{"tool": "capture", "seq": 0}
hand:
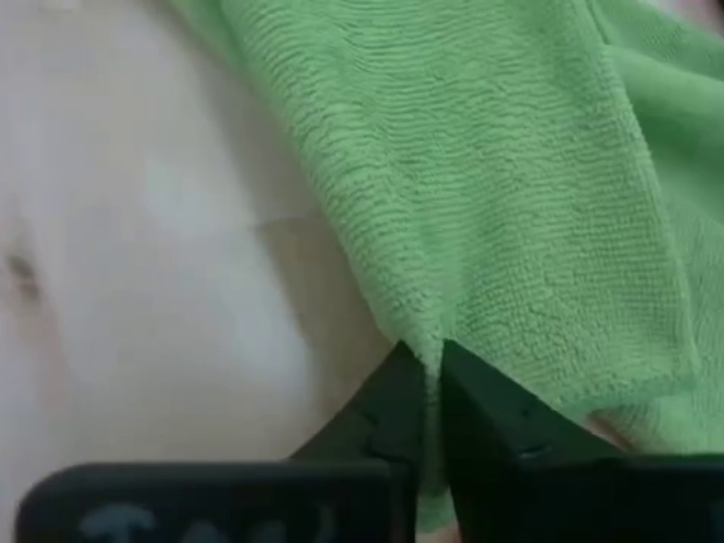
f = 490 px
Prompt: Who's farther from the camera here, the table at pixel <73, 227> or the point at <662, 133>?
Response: The point at <662, 133>

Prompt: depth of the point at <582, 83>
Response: 13.7 centimetres

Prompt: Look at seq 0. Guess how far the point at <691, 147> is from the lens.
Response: 16.7 centimetres

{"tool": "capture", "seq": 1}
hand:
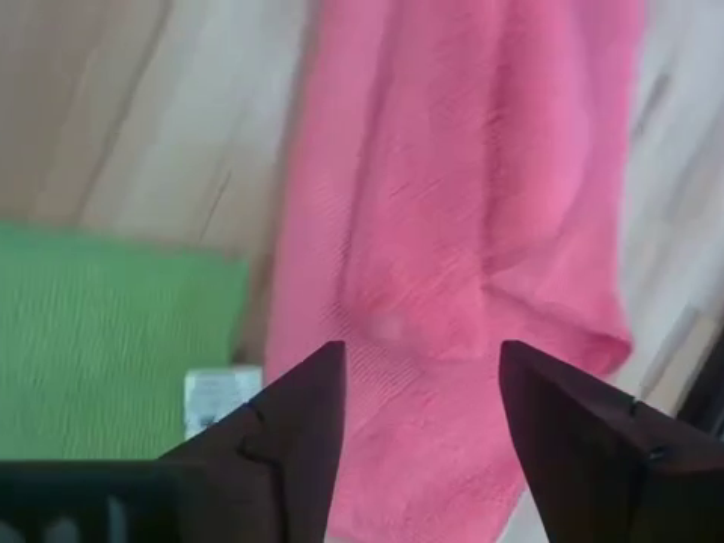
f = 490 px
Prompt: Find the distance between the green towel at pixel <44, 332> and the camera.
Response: 13.0 centimetres

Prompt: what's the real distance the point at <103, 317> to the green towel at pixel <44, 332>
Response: 1.4 centimetres

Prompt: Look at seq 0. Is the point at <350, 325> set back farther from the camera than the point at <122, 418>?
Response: Yep

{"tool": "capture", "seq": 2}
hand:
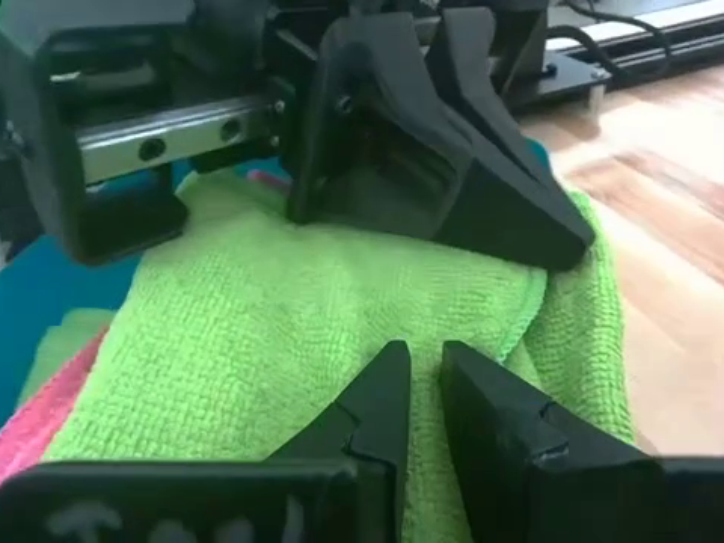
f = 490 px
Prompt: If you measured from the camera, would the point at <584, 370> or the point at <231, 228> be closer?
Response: The point at <584, 370>

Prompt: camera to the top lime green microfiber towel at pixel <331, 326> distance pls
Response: 11.6 centimetres

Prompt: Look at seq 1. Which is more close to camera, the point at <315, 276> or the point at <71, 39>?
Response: The point at <71, 39>

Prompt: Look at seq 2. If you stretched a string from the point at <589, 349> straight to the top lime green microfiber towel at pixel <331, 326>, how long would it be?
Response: 5.9 centimetres

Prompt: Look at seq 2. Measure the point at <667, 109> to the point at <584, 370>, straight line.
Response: 32.1 centimetres

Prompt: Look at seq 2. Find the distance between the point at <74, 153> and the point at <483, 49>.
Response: 10.6 centimetres

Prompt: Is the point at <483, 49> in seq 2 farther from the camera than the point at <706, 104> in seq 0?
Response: Nope

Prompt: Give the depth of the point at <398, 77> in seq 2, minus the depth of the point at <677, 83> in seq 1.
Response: -9.0 centimetres

